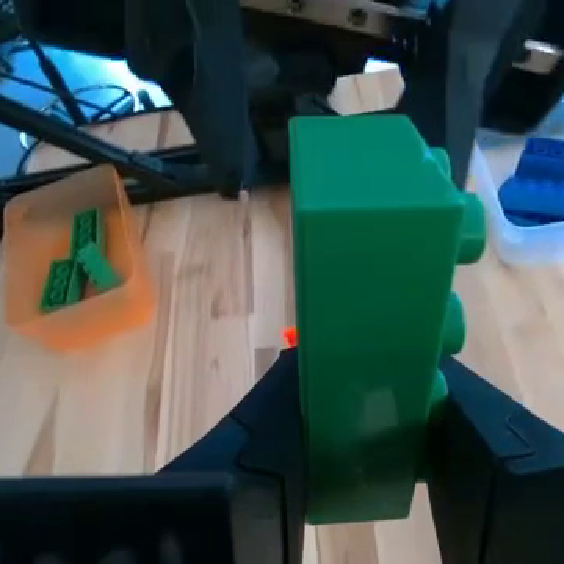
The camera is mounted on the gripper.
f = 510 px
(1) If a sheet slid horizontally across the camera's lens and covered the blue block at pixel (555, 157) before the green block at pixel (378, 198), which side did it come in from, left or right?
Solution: right
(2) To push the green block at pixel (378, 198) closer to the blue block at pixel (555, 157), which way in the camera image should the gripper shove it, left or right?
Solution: right
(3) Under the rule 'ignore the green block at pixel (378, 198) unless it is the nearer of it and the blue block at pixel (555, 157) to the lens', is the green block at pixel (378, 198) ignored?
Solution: no
